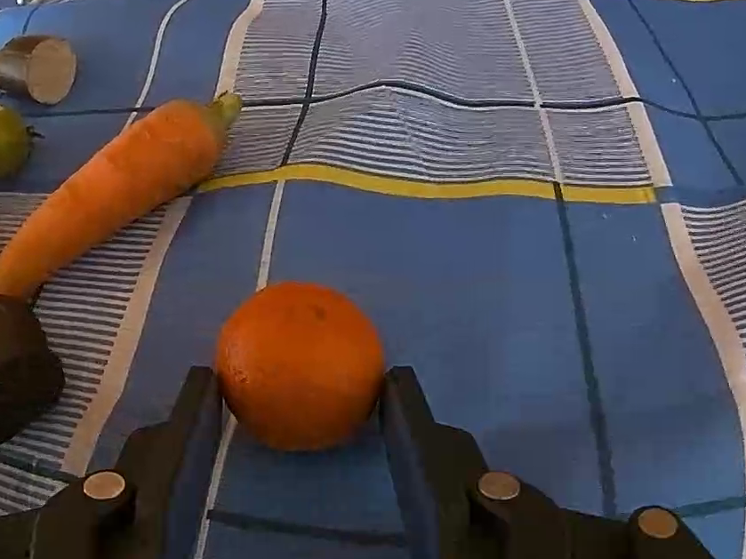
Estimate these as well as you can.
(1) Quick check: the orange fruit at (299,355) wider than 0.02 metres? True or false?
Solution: True
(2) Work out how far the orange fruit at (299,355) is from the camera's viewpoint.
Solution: I'd estimate 109 millimetres.
